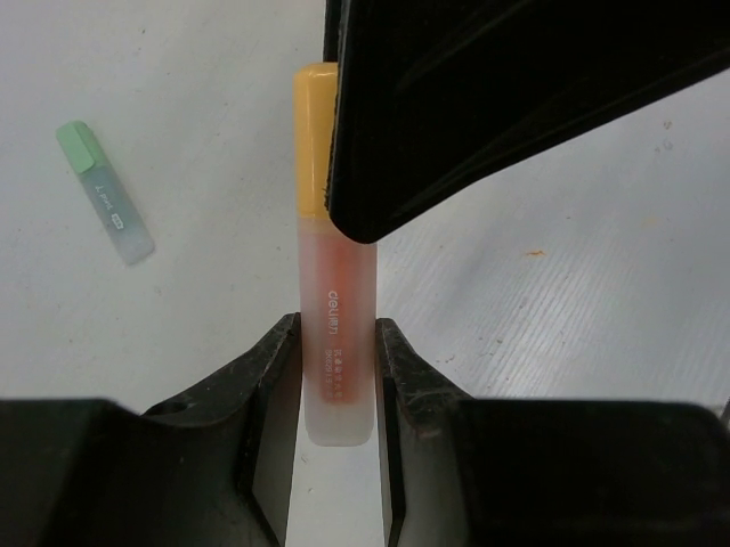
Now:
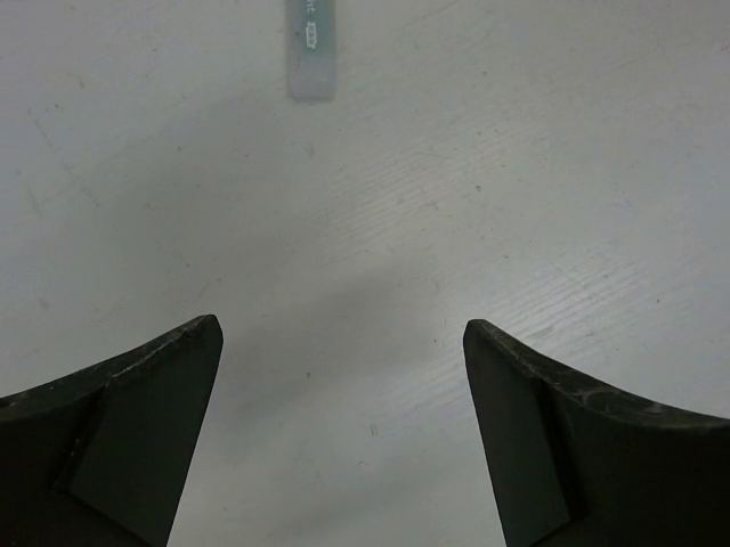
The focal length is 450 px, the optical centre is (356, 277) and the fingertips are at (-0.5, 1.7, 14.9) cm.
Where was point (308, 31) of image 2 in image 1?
[114, 220]
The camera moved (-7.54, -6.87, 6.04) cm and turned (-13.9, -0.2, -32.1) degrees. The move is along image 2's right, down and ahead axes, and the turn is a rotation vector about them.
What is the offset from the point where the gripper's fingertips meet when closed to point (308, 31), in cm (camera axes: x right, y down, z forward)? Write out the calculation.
Match in image 1: (114, 220)
Lens distortion: small
Without the rotation = (114, 220) rotated by (13.9, 0.2, 32.1) degrees = (197, -27)
Shift in x = 197 - 308 = -111 px
Pixels from centre = 197 - 356 = -159 px
Depth = (focal length * move right - pixels from centre * move ahead) / shift = (450 * (-7.54) - (-159) * 6.04) / (-111) = (-3393 - (-960.36)) / (-111) = -2432.64 / (-111) = 21.9 cm
Right of the camera = (x - centre x) * depth / focal length = (308 - 356) * 21.9 / 450 = -2.3 cm
Down from the camera = (y - centre y) * depth / focal length = (31 - 277) * 21.9 / 450 = -12.0 cm
Offset = (right, down, depth) - fingertips = (-2.3, -12.0, 21.9) - (-0.5, 1.7, 14.9) = (-1.8, -13.7, 7.0) cm
Is that point where the fingertips would close? no
